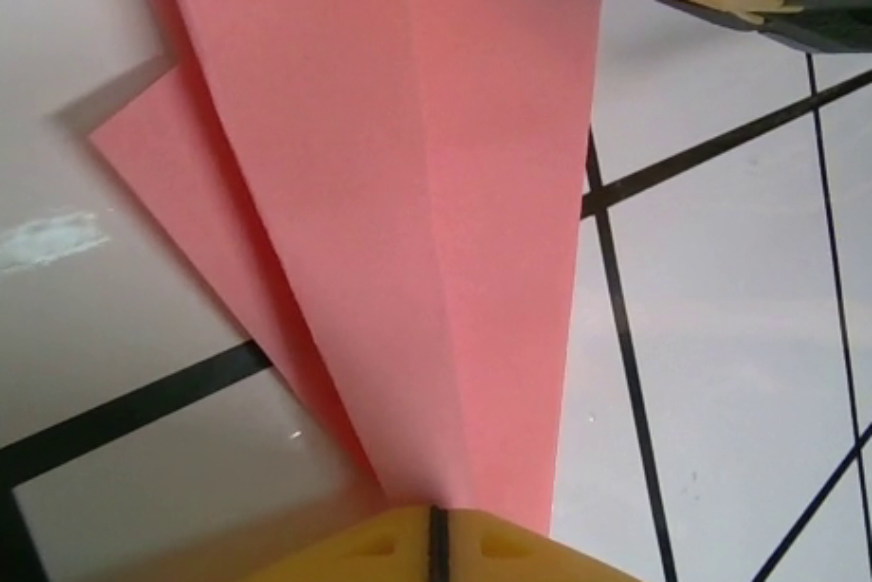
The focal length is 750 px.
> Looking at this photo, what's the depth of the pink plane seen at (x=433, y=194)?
Approximately 0.103 m.
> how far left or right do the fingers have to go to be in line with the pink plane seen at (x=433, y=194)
Something like 0.001 m to the left.
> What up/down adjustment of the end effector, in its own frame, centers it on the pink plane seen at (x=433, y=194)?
0.036 m up relative to the gripper axis.
